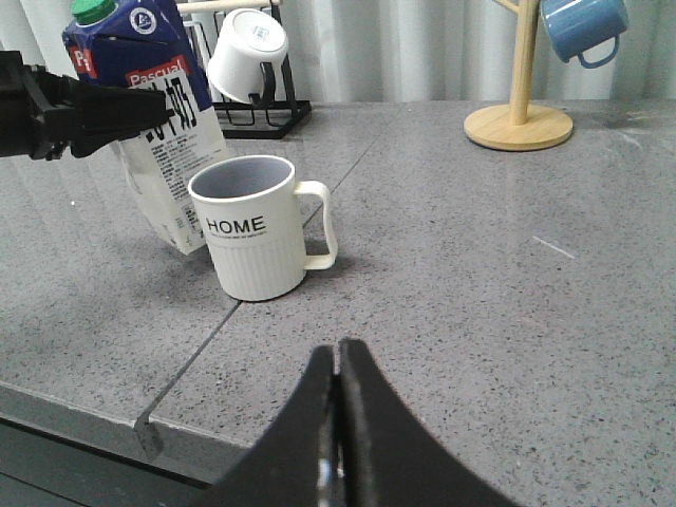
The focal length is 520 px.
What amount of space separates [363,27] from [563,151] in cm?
36.2

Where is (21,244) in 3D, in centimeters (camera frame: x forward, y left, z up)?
(58.5, 35.9, -0.2)

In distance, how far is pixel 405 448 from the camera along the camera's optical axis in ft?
0.240

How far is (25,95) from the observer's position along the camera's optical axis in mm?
331

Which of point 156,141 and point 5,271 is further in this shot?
point 5,271

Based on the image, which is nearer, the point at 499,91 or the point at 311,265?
the point at 311,265

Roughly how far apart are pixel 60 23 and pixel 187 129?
2.592 feet

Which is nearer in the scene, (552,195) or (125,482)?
(125,482)

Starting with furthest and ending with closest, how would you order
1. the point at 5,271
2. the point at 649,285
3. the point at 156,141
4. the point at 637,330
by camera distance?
1. the point at 5,271
2. the point at 156,141
3. the point at 649,285
4. the point at 637,330

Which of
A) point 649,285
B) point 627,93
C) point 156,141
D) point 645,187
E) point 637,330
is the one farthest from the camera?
point 627,93

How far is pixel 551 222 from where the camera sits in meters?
0.447

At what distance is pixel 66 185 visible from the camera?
728 millimetres

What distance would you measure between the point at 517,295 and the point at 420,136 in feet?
1.124

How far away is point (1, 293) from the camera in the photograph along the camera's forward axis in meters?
0.499

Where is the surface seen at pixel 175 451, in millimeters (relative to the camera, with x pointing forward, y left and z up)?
(326, 104, -131)

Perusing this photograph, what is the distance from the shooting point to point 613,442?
0.867 ft

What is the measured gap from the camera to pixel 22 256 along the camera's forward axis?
0.558 m

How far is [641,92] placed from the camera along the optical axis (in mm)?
668

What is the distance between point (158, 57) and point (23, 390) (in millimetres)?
255

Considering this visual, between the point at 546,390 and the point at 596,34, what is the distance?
35.1 centimetres

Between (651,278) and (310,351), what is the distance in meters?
0.243

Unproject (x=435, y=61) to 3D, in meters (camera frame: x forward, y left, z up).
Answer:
(0.763, -0.137, 0.265)

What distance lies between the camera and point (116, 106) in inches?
14.55
